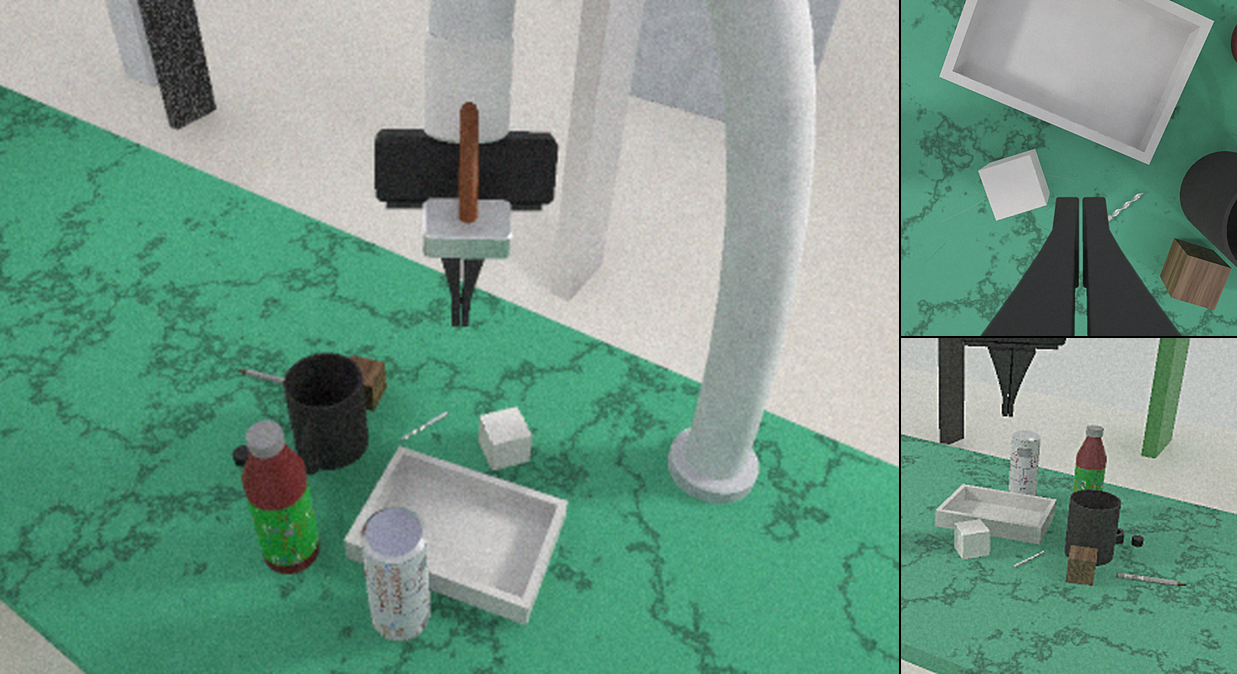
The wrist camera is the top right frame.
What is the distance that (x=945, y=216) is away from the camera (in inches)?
13.23

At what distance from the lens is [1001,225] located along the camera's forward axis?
1.107 ft

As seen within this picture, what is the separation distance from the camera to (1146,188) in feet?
1.08

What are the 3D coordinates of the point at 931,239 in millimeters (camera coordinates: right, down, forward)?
(-127, 66, 340)

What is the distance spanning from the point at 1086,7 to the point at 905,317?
33.0cm

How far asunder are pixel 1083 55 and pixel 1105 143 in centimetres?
8.0

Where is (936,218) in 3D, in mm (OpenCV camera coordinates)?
(-121, 47, 337)

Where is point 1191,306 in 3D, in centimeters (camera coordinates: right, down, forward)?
(12.1, 13.6, 35.0)

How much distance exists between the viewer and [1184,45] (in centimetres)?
30.7

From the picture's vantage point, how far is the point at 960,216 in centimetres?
33.6

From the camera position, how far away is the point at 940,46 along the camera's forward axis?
0.31 m

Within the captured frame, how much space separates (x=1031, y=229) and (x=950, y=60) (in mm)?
161

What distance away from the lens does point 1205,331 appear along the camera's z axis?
0.35 meters

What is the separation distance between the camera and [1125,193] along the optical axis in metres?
0.33

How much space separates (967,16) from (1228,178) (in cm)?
22.9

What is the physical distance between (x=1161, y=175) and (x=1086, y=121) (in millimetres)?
85

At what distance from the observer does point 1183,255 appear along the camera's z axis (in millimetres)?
307
